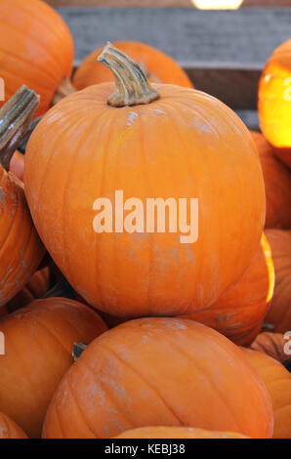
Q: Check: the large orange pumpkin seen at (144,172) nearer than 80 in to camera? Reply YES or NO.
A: YES.
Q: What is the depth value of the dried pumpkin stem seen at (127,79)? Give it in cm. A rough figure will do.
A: Roughly 100 cm.
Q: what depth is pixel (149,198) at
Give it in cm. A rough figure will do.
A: Roughly 94 cm.
